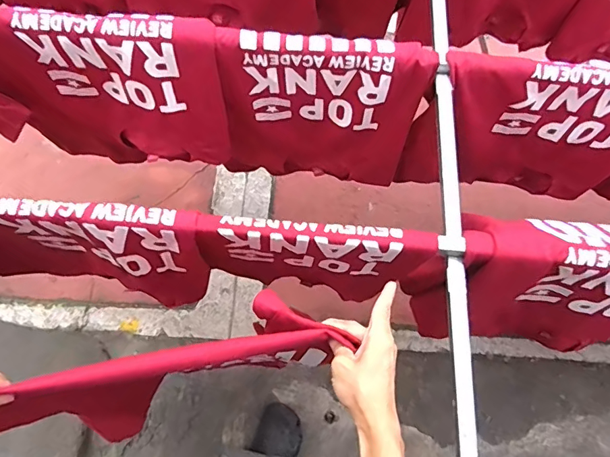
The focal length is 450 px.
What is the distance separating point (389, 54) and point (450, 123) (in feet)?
0.46

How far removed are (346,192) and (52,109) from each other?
789 millimetres

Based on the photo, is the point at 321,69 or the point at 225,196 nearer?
the point at 321,69

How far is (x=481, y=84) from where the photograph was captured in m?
0.71

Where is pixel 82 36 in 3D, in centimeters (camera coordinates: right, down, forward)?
(-33.0, -28.6, 67.5)

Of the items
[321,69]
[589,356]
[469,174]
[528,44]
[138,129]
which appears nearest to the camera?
[321,69]

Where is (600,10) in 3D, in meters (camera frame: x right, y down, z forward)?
(0.622, -0.459, 0.956)

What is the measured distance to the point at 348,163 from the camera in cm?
95.3

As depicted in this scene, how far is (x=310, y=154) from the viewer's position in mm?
954

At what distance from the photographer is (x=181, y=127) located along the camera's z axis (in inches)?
32.86

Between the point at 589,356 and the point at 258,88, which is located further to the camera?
the point at 589,356

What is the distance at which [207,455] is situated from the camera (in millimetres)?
1129

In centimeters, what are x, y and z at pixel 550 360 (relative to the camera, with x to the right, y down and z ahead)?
(64.7, 34.7, 119.6)

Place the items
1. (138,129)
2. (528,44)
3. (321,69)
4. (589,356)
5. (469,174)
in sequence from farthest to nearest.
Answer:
(589,356)
(528,44)
(469,174)
(138,129)
(321,69)

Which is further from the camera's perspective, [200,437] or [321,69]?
[200,437]

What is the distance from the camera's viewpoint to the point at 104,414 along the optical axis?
745 mm

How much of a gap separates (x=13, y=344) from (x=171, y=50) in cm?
99.0

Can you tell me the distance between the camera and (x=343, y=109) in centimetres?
80.4

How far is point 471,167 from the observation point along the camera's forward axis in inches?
37.00

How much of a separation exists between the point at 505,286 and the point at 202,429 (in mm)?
838

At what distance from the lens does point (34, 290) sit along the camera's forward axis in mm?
1258

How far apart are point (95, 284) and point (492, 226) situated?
41.56 inches

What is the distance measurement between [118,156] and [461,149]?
0.75 m
